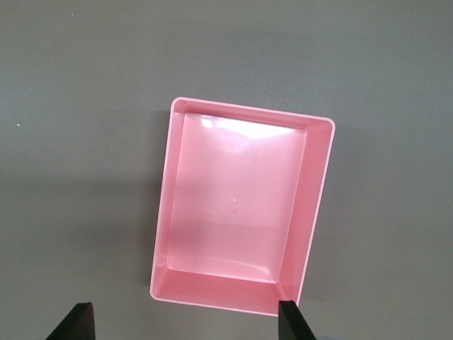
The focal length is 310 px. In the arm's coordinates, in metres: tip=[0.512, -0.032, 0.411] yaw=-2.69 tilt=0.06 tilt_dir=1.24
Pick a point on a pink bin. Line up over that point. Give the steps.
Pink bin: pixel (245, 167)
Going straight down, the gripper lands at: (208, 189)
Offset right in the picture ≈ 0.066 m
Offset up in the picture ≈ 0.039 m
Picture right, in the arm's axes = (cos(yaw), sin(yaw)) = (cos(-2.69), sin(-2.69)) = (-0.900, -0.436)
Picture up, in the arm's axes = (-sin(yaw), cos(yaw)) = (0.436, -0.900)
Move = offset right × picture right + offset up × picture up = 0.066 × (-0.900, -0.436) + 0.039 × (0.436, -0.900) = (-0.042, -0.064) m
Goal = tip + move = (0.512, -0.032) + (-0.042, -0.064) = (0.470, -0.096) m
Length of the move = √((-0.042)² + (-0.064)²) = 0.077 m
Lined up to begin with (within 0.02 m)? 0.077 ≥ 0.02, so no
